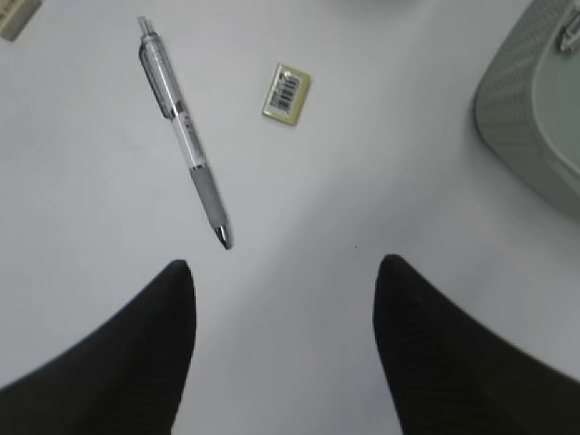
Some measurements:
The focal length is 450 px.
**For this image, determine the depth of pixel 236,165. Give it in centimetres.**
~28.2 centimetres

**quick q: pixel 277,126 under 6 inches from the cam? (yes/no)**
No

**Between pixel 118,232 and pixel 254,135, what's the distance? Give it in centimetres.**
~10.3 centimetres

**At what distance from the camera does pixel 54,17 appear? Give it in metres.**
~0.266 metres

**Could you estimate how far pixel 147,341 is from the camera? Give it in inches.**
~3.3 inches

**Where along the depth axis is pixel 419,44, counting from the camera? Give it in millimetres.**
~277 millimetres

